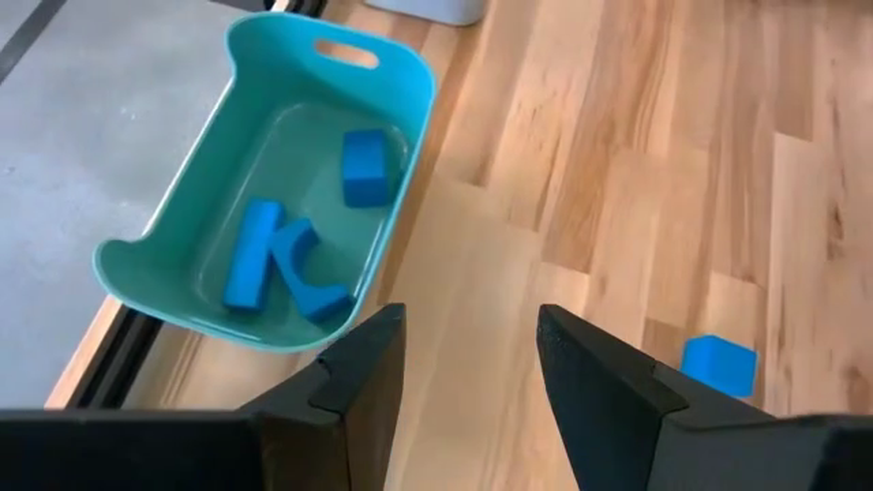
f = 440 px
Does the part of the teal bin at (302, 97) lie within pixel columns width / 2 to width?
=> No.
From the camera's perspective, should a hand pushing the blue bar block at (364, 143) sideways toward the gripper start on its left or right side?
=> Left.
